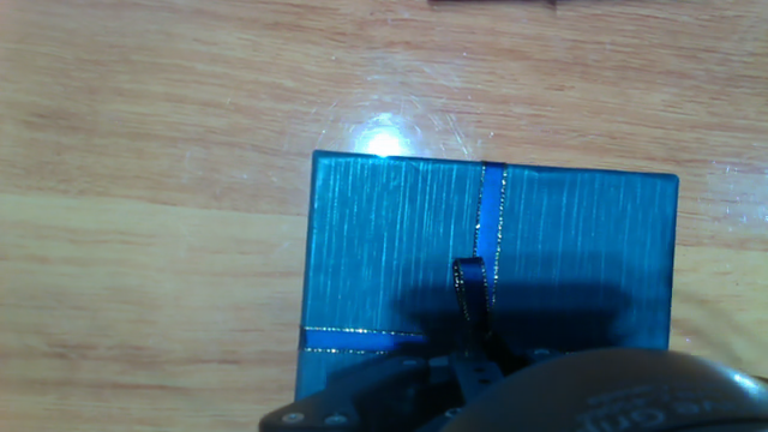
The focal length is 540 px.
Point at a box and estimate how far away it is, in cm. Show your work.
Location: (567, 228)
Edge pixels: (305, 274), (670, 298)
Size in pixels = sqrt((670 - 305)**2 + (298 - 274)**2) = 366 px
Real size ~ 15.1 cm
Distance from the camera = focal length * real size / size in pixels = 540 * 15.1 / 366 = 22.3 cm
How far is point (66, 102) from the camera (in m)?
0.306
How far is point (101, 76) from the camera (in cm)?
30.7
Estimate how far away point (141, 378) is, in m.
0.301
